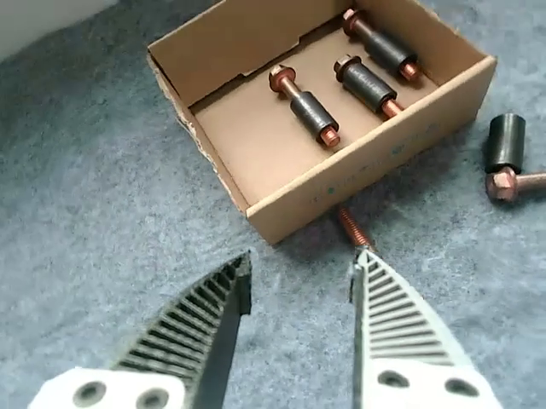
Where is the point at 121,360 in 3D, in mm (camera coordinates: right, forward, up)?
(-32, 83, -34)

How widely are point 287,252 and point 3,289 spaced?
213mm

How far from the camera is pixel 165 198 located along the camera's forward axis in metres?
0.275

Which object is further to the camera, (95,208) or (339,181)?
(95,208)

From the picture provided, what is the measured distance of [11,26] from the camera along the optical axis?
0.372m

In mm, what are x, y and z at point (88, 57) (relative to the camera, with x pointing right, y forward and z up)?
(-172, 361, 137)

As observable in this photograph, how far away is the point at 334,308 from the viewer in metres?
0.215

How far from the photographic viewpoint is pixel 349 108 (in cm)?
26.4

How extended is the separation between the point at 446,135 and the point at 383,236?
0.077 m

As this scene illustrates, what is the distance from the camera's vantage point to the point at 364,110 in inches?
10.27

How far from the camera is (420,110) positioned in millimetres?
196

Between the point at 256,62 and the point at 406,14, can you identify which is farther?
the point at 256,62

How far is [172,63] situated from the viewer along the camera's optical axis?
0.270 m

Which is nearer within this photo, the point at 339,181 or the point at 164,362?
the point at 164,362

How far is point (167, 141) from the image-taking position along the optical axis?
296mm

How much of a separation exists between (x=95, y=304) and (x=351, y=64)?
0.234m

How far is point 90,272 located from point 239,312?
190 mm
